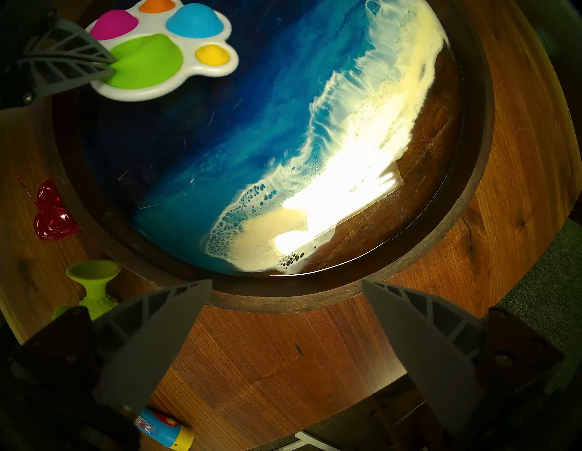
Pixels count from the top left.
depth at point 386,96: 19.8 cm.
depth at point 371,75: 19.3 cm.
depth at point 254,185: 19.9 cm.
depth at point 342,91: 19.3 cm.
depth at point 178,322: 8.2 cm.
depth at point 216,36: 15.4 cm.
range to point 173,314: 7.9 cm.
